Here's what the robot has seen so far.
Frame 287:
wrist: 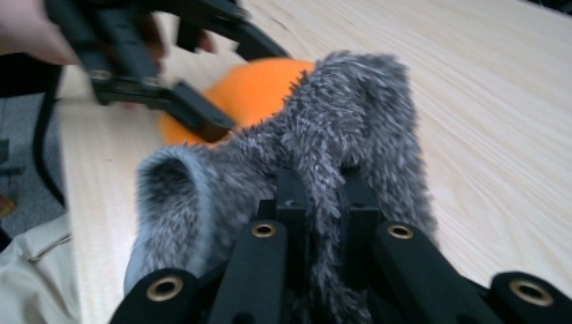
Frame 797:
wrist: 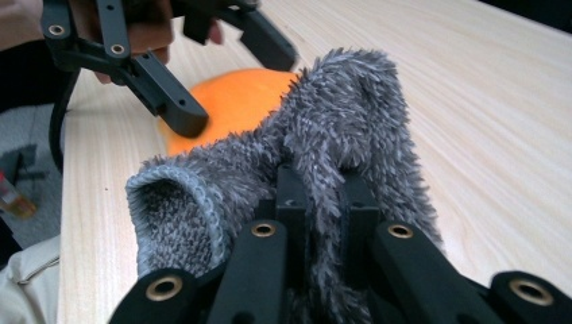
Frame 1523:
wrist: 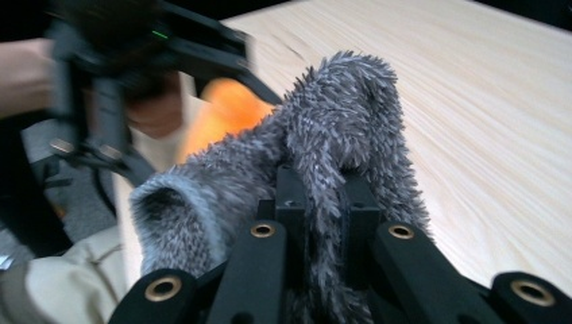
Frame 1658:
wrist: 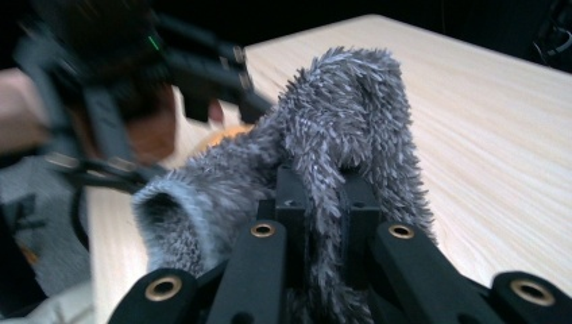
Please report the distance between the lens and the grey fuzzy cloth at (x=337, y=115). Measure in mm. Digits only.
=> 90
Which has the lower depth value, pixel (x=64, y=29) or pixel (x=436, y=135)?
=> pixel (x=64, y=29)
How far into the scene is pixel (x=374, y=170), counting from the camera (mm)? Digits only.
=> 95
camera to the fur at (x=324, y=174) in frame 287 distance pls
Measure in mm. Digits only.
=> 86
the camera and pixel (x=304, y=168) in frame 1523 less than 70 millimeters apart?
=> No.
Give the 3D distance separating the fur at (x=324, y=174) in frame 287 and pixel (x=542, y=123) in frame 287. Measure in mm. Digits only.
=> 270
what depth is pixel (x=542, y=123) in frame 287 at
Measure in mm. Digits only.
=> 251
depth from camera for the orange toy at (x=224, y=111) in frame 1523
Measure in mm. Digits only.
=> 153
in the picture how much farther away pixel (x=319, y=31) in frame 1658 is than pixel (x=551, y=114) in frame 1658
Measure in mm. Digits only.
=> 262
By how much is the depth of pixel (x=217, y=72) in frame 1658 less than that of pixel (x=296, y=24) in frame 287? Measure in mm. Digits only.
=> 205
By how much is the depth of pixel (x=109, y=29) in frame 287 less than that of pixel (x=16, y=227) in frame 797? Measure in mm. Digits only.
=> 867
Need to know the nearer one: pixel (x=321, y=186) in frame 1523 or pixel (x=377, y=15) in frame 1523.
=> pixel (x=321, y=186) in frame 1523
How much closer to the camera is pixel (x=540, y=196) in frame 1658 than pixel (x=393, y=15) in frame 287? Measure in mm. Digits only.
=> 142
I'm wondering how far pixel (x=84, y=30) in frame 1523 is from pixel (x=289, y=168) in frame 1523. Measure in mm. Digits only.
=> 137
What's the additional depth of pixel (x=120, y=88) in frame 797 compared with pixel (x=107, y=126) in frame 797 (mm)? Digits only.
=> 43
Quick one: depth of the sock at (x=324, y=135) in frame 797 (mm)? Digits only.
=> 89
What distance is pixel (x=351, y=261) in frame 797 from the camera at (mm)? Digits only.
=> 76
